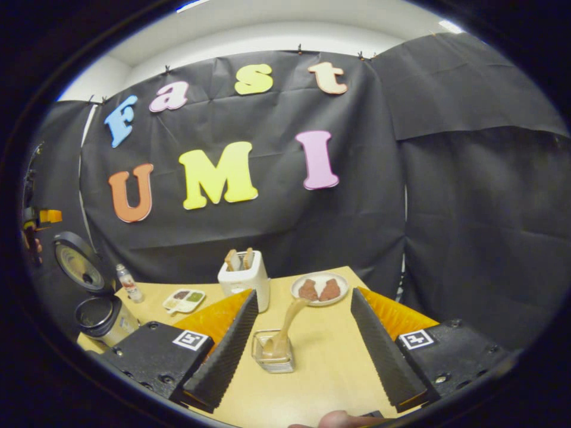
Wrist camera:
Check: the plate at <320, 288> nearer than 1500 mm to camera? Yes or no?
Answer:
yes
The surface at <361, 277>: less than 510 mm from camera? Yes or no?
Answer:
no
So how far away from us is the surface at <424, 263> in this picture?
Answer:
~755 mm
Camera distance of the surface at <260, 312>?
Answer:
~529 mm
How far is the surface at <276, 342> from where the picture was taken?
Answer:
~299 mm
